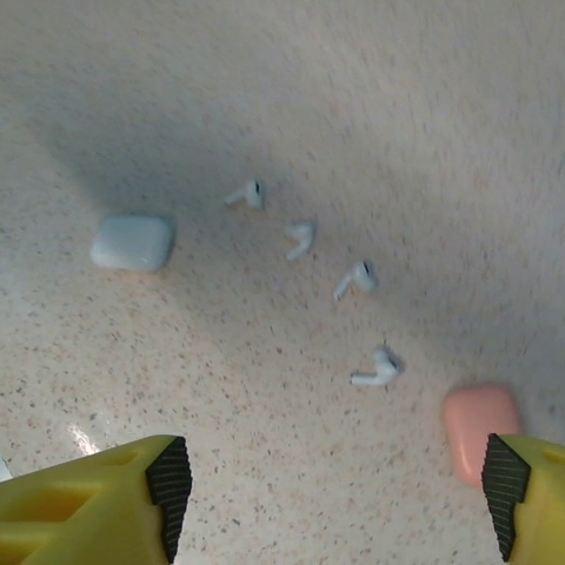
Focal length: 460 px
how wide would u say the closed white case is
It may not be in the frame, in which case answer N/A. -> Close to 0.060 m.
